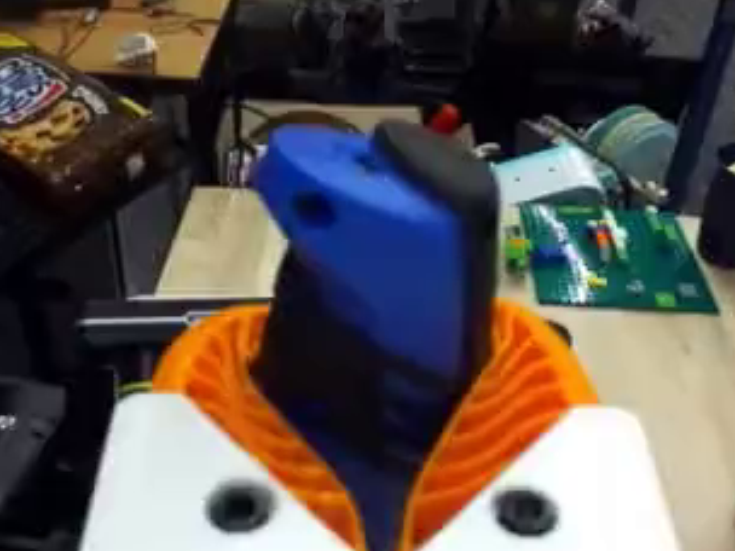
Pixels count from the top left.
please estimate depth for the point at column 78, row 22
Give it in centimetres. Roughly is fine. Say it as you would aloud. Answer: one hundred sixty-one centimetres
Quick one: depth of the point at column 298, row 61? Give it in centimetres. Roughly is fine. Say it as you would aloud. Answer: two hundred eighty-one centimetres
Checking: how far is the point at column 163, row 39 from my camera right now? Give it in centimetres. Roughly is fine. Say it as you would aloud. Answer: one hundred fifty-seven centimetres
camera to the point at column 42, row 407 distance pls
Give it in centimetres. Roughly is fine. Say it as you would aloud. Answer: forty centimetres
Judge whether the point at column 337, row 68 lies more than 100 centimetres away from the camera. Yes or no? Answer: yes
